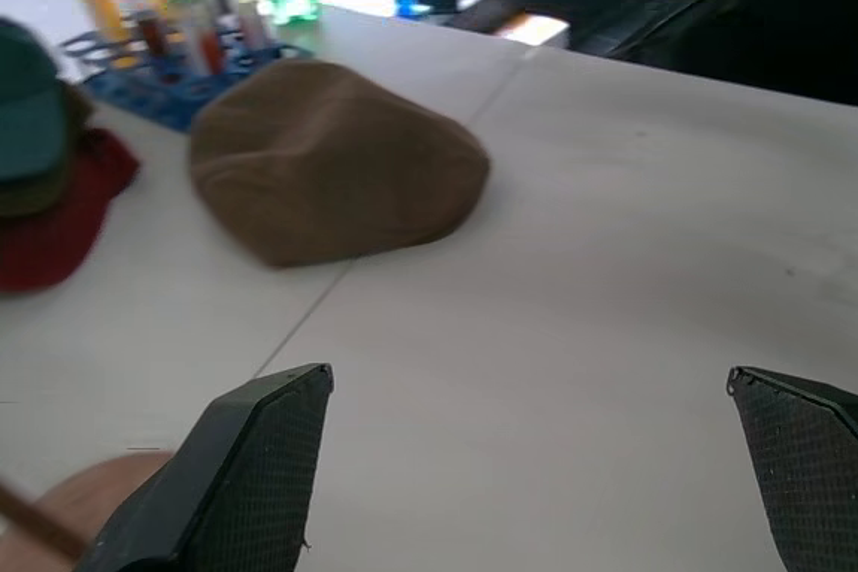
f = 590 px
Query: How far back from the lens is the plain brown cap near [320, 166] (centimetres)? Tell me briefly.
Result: 42.2 centimetres from the camera.
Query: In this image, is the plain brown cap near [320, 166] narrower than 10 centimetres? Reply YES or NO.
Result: NO
